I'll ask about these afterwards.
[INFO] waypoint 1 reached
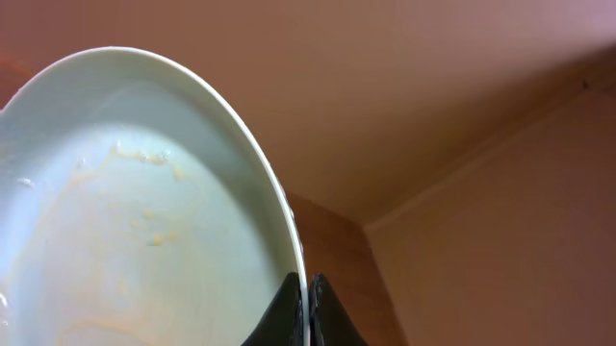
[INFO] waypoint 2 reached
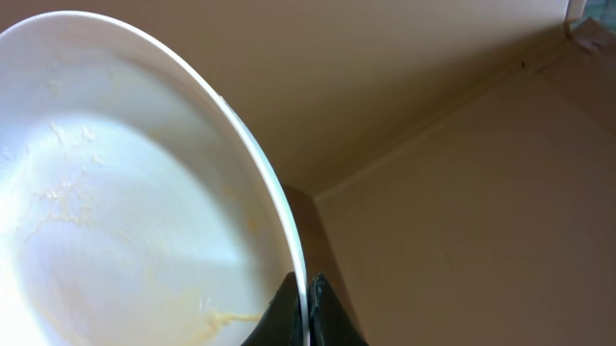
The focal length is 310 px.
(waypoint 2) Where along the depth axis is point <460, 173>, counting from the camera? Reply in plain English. Depth: 72.5 centimetres.
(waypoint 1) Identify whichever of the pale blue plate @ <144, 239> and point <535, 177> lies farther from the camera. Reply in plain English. Looks like point <535, 177>.
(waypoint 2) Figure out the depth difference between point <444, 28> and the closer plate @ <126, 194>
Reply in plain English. Something like 44.5 centimetres.
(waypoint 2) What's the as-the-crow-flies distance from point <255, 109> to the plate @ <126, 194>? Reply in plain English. They're about 48.5 centimetres apart.
